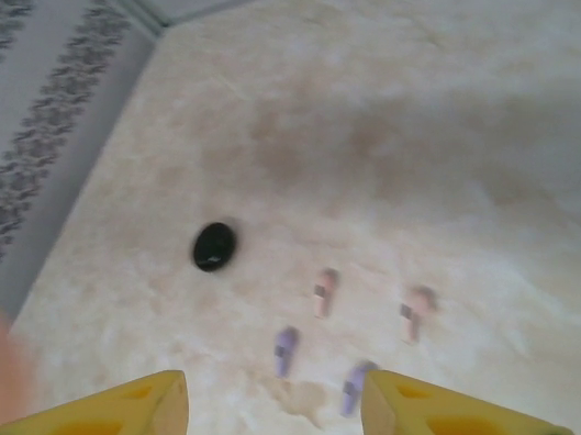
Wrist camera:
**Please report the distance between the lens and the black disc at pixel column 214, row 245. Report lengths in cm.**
39.8 cm

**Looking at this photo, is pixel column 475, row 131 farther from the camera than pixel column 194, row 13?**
no

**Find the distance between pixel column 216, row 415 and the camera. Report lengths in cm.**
33.8 cm

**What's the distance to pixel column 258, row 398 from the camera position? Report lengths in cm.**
32.3 cm

